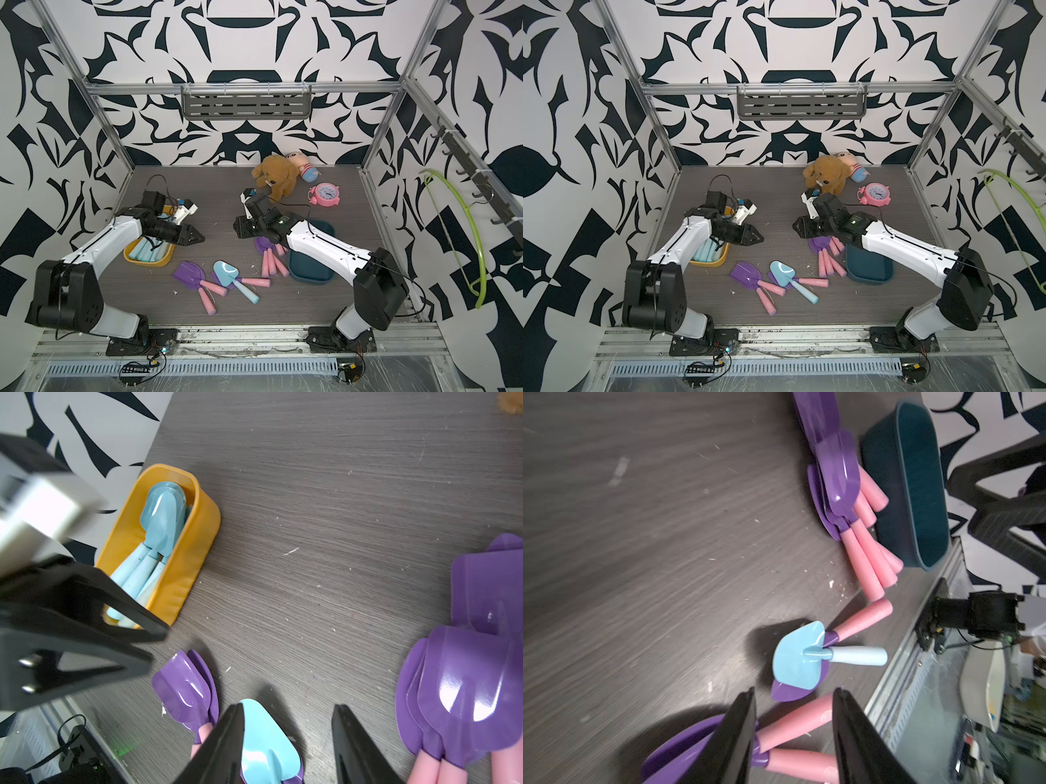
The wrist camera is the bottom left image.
### How far is it, along the gripper's heading, from the fingertips to the blue shovels at 163,510?
roughly 0.293 metres

### Whether the blue shovels at 163,510 is to the gripper's right. (yes/no)
no

